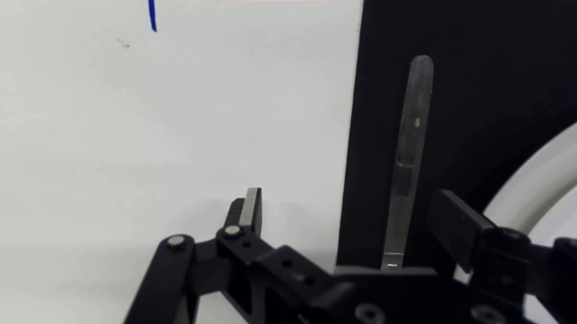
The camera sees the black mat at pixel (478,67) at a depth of 16 centimeters.
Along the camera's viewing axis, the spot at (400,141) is 17 centimeters out.
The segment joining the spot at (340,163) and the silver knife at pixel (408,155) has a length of 4 centimeters.
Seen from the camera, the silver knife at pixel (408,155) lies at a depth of 17 centimeters.
